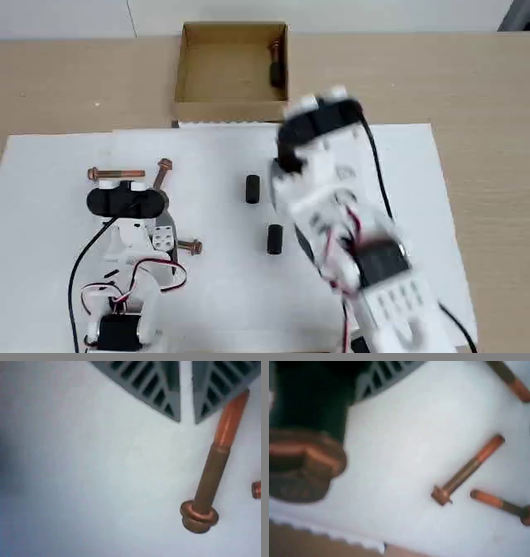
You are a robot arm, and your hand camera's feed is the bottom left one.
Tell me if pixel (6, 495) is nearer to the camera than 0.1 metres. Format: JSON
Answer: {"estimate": false}
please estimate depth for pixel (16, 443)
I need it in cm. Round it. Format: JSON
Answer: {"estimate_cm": 21}
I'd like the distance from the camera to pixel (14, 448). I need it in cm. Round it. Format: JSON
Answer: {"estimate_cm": 20}
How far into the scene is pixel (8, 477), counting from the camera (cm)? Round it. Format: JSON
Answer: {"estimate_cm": 19}
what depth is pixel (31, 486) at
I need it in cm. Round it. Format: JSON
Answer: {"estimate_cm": 19}
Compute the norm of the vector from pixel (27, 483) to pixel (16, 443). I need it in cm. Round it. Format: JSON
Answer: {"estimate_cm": 5}
